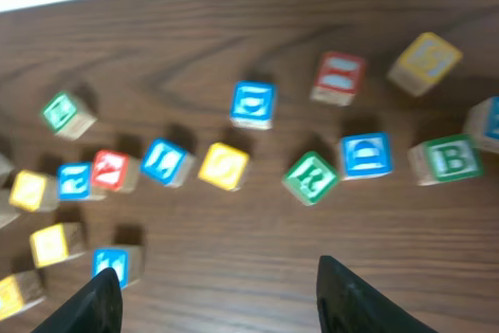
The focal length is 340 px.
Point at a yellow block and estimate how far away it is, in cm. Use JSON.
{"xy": [431, 56], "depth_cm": 24.7}
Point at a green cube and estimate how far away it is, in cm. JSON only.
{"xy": [310, 180], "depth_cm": 25.6}
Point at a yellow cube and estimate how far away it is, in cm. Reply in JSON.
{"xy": [225, 163], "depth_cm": 27.1}
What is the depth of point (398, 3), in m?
0.287
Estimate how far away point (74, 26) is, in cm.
35.6
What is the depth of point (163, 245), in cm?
30.7
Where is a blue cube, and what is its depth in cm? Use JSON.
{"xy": [364, 148], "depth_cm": 25.1}
